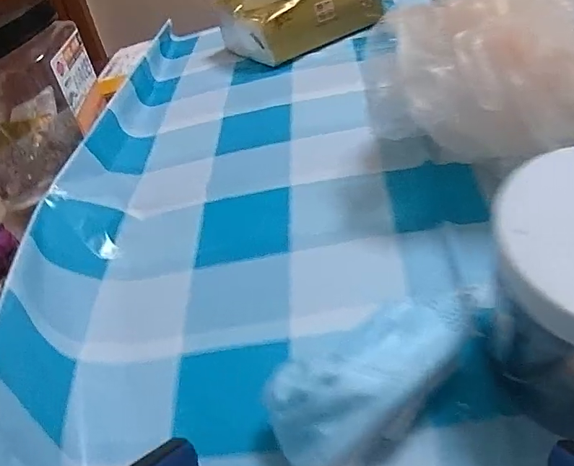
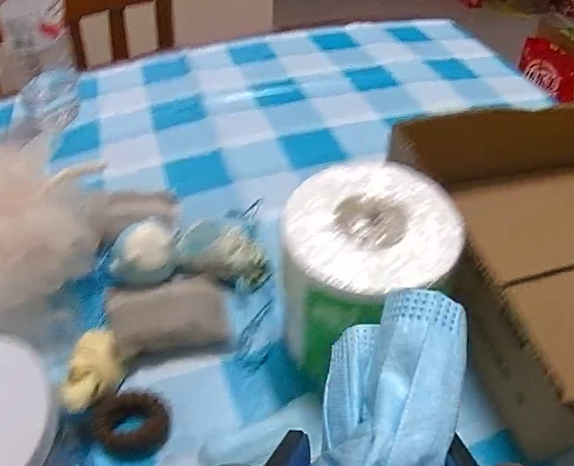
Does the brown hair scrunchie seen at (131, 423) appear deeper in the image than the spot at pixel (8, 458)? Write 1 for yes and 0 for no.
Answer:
1
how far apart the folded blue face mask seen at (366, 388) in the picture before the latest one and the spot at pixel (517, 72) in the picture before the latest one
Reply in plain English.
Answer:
Best guess: 0.16 m.
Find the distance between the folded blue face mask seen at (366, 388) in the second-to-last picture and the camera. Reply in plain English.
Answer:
0.18 m.
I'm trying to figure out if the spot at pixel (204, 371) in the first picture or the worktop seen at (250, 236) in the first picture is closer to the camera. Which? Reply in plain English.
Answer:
That's the spot at pixel (204, 371) in the first picture.
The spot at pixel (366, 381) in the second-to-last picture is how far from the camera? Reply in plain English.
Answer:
The depth is 0.18 m.
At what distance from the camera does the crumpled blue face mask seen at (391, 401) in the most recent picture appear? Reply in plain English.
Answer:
It's 0.13 m away.
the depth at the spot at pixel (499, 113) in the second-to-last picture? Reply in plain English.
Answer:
Roughly 0.24 m.
